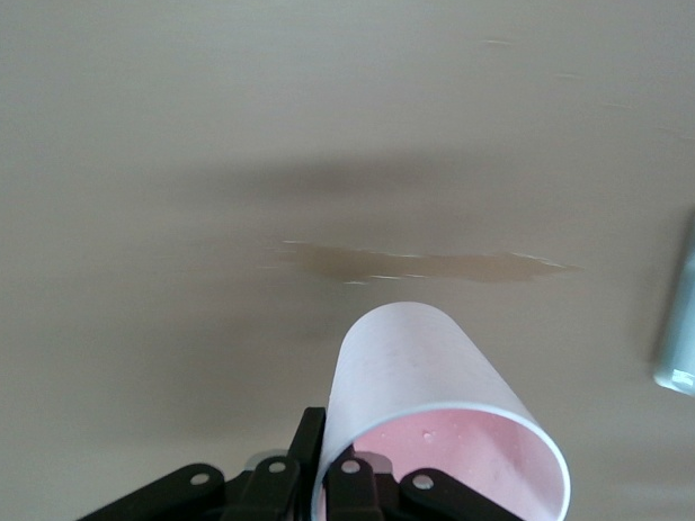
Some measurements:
Operator: Tell me how far it is between the spot at <491, 393> and the spot at <615, 41>. Measure in cm.
Robot: ~35.1 centimeters
Operator: cup visible? Yes or no?
Robot: yes
